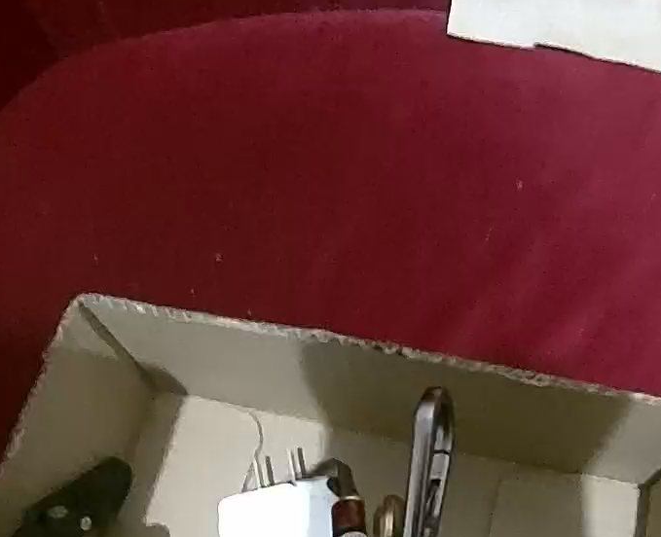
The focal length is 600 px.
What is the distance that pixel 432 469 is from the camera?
0.12 metres

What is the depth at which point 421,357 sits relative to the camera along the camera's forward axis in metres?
0.16

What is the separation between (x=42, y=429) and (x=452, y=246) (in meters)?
0.18

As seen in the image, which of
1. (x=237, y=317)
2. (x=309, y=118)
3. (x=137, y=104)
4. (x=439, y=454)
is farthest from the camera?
(x=137, y=104)

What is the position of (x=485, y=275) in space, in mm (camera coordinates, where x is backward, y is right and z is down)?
(-250, 66, 2)

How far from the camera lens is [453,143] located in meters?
0.30

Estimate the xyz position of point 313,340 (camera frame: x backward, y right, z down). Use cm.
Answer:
(-16.9, -0.5, 2.0)

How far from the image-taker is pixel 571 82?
0.32 m

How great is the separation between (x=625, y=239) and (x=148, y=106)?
30.5 cm

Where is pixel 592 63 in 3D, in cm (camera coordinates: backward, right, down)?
(-32.8, 15.4, -13.4)

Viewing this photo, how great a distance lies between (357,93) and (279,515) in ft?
0.81

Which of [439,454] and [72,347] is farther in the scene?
[72,347]

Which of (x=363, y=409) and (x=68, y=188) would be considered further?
(x=68, y=188)

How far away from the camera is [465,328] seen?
9.33 inches

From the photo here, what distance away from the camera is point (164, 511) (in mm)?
213

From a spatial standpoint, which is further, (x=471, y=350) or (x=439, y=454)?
(x=471, y=350)

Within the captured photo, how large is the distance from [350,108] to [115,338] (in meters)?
0.19

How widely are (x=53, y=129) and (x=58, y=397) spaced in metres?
0.28

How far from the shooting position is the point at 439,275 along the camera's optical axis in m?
0.25

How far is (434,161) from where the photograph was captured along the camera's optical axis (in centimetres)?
29.6

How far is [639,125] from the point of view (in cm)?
29.0

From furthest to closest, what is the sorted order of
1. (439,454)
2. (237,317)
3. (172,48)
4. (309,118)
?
1. (172,48)
2. (309,118)
3. (237,317)
4. (439,454)

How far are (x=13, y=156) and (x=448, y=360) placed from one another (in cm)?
38.0
